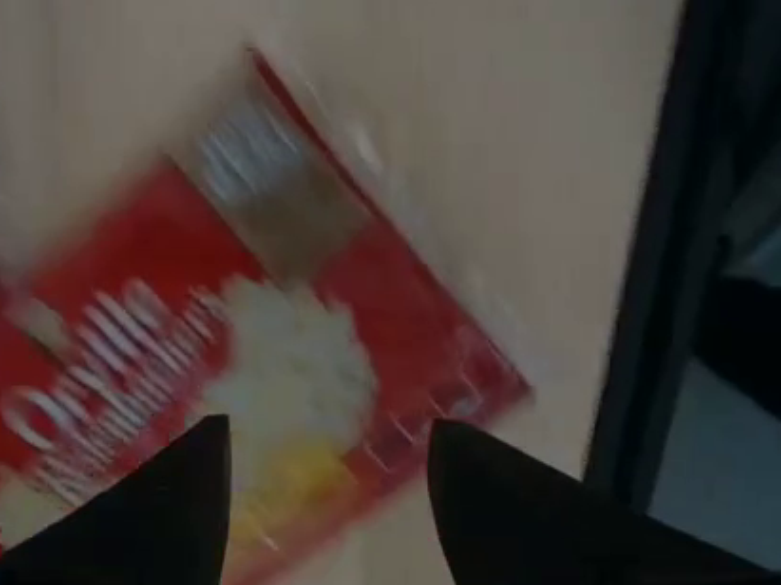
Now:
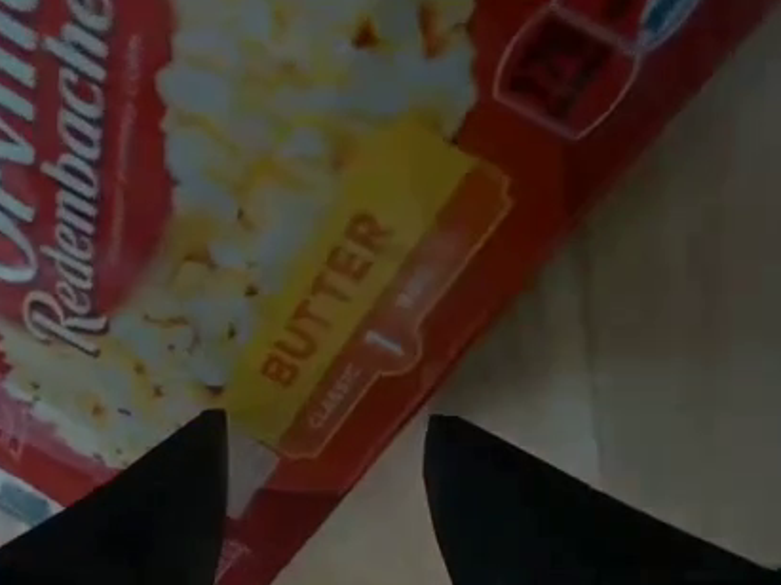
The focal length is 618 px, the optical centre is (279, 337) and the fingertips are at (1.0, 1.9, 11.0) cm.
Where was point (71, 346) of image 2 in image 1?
[58, 497]
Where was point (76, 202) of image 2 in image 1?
[120, 420]
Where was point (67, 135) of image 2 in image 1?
[135, 387]
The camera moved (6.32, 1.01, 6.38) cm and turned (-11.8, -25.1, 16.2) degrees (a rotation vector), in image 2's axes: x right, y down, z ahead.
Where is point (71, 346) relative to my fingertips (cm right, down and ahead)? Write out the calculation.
Match in image 1: (58, 497)
Lens distortion: small
Without the rotation = (58, 497) rotated by (11.8, 25.1, -16.2) degrees = (369, 376)
Shift in x = 369 - 71 = 298 px
Pixels from centre = 369 - 279 = 90 px
Depth = (focal length × move right - pixels from centre × move ahead) / shift = (618 × 6.32 - 90 × 6.38) / 298 = (3905.76 - 574.2) / 298 = 3331.56 / 298 = 11.2 cm
Right of the camera = (x - centre x) × depth / focal length = (71 - 279) × 11.2 / 618 = -3.8 cm
Down from the camera = (y - centre y) × depth / focal length = (346 - 337) × 11.2 / 618 = 0.2 cm
Offset = (right, down, depth) - fingertips = (-3.8, 0.2, 11.2) - (1.0, 1.9, 11.0) = (-4.8, -1.7, 0.2) cm
Would closing now pinch that exact spot? maybe
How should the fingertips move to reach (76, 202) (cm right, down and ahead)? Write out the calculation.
Match in image 1: (120, 420)
Lens distortion: small
Without the rotation = (120, 420) rotated by (11.8, 25.1, -16.2) degrees = (404, 294)
Shift in x = 404 - 76 = 328 px
Pixels from centre = 404 - 279 = 125 px
Depth = (focal length × move right - pixels from centre × move ahead) / shift = (618 × 6.32 - 125 × 6.38) / 328 = (3905.76 - 797.5) / 328 = 3108.26 / 328 = 9.5 cm
Right of the camera = (x - centre x) × depth / focal length = (76 - 279) × 9.5 / 618 = -3.1 cm
Down from the camera = (y - centre y) × depth / focal length = (202 - 337) × 9.5 / 618 = -2.1 cm
Offset = (right, down, depth) - fingertips = (-3.1, -2.1, 9.5) - (1.0, 1.9, 11.0) = (-4.1, -4.0, -1.5) cm
Would closing now pinch that exact spot? no
